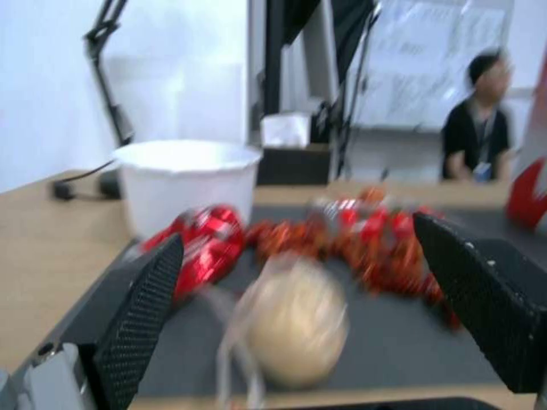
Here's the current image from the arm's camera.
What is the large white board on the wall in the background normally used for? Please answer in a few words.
Writing and drawing with markers
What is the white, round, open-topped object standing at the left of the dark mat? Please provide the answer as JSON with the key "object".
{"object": "tub"}
Would the point at 496,135 be more than 3.6 metres from the camera in this shot? (Y/N)
N
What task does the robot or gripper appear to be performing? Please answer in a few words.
Picking up items from a table
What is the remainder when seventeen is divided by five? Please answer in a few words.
The remainder is two
What distance is the point at 501,169 from the camera at, in metres? No need to be exact.
2.0
How far is the point at 461,52 located from the can at 208,244, in metres? No need to be exact.
3.1
